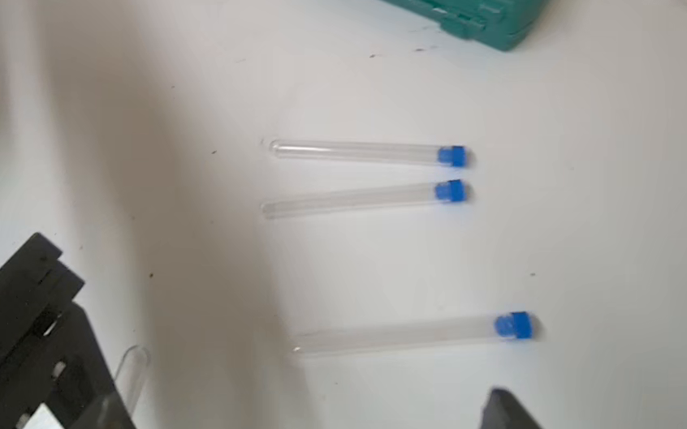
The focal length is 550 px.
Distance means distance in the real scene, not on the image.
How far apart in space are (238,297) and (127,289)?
8.7 cm

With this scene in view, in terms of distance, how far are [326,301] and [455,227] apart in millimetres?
112

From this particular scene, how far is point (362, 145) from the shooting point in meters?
0.468

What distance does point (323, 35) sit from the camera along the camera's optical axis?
0.530 m

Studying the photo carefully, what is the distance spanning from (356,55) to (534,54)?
0.541 ft

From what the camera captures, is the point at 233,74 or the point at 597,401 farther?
the point at 233,74

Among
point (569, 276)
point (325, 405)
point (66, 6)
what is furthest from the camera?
point (66, 6)

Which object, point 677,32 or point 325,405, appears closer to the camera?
point 325,405

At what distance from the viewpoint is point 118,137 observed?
0.480m

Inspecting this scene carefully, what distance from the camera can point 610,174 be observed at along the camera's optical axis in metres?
0.455

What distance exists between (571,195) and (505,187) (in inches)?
1.90

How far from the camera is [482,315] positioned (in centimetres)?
40.6

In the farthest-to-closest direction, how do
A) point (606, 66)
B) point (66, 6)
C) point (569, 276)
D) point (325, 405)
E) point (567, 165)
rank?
point (66, 6), point (606, 66), point (567, 165), point (569, 276), point (325, 405)

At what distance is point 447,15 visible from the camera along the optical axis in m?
0.507

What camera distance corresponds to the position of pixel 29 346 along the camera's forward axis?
0.725ft

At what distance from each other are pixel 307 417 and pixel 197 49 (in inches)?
13.21

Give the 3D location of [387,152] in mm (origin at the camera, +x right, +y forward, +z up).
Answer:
(37, 464, 51)

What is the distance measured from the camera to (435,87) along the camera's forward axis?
1.630ft

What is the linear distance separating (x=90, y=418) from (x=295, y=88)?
1.420 ft

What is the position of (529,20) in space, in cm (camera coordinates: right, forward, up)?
(17.1, 50.3, 17.0)

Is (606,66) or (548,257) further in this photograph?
(606,66)

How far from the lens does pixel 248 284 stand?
0.416 metres

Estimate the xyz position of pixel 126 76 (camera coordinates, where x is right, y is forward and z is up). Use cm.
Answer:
(-21.6, 51.2, 12.8)
